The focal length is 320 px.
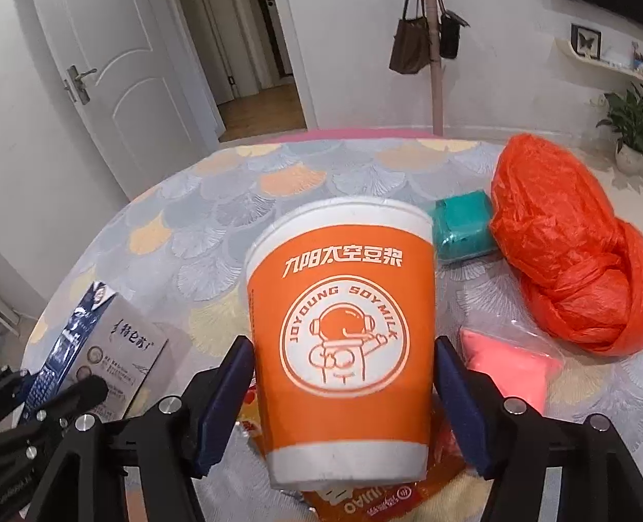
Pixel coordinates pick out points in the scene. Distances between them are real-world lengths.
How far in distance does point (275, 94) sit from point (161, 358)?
281.6 centimetres

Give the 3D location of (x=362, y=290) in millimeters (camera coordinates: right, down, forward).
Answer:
(13, 9, 102)

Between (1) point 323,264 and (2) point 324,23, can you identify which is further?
(2) point 324,23

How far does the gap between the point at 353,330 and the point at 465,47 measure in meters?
1.600

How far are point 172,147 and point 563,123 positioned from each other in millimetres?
2181

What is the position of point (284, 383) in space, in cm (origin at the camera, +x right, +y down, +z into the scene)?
(-1.2, 3.9, 9.5)

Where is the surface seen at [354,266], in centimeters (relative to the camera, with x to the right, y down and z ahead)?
(1.1, 0.2, 10.7)

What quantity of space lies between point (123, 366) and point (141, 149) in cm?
151.3

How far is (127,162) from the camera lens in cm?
122.4

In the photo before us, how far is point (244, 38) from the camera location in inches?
90.48

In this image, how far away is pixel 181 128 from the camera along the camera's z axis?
1.619 metres

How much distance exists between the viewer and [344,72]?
4.525 feet

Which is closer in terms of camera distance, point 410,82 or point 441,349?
point 441,349

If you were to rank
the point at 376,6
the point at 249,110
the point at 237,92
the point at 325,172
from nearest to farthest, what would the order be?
1. the point at 325,172
2. the point at 376,6
3. the point at 249,110
4. the point at 237,92

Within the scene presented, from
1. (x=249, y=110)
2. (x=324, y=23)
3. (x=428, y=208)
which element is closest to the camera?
(x=428, y=208)

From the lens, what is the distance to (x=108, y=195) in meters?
1.184

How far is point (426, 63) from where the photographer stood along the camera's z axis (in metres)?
1.047

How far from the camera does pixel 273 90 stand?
2622mm

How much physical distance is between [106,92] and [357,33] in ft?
3.869

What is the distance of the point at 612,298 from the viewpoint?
97 millimetres

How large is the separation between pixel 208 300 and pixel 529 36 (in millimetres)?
1692

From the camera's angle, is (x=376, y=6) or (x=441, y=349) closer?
(x=441, y=349)

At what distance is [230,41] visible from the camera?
7.584 feet
